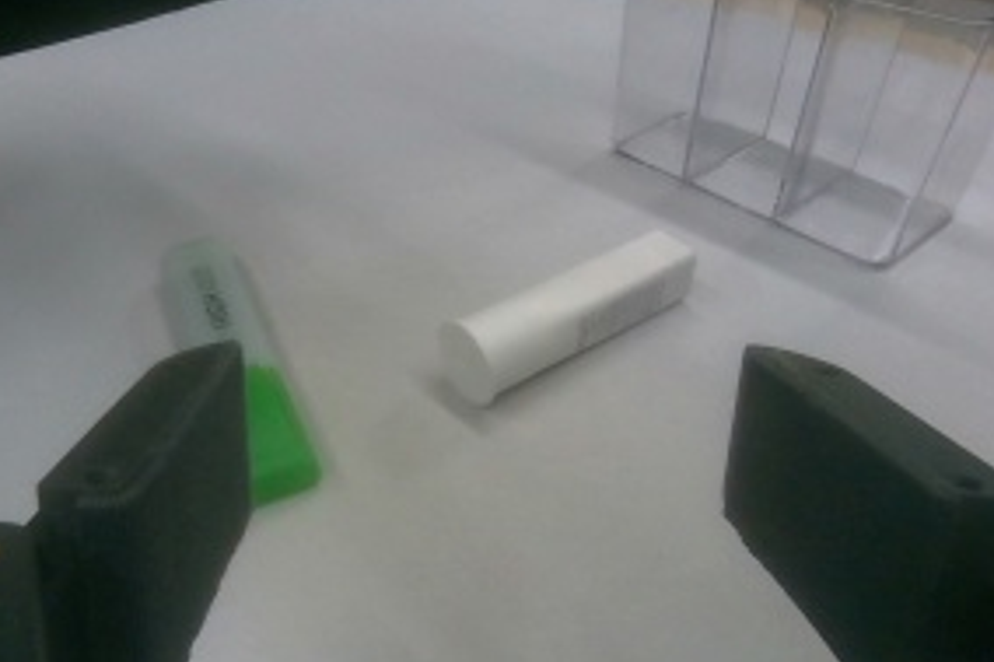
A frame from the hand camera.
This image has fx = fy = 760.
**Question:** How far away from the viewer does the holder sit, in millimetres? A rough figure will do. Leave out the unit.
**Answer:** 253

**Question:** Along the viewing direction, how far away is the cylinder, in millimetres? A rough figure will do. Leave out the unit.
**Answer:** 228

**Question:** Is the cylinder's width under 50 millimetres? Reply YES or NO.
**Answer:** YES

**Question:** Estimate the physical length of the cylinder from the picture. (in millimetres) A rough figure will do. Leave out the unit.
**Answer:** 91

